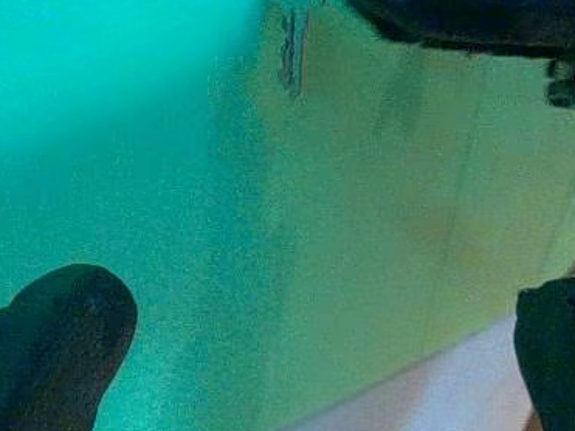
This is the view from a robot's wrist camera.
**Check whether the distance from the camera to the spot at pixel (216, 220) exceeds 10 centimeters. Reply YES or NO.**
YES

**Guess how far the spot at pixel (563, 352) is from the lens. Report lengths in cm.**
8.7

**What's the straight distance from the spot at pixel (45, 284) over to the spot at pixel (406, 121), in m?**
0.234

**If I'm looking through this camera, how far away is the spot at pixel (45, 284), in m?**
0.086

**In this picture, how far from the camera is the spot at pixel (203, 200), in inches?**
9.8

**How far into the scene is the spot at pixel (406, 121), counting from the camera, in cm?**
29.7

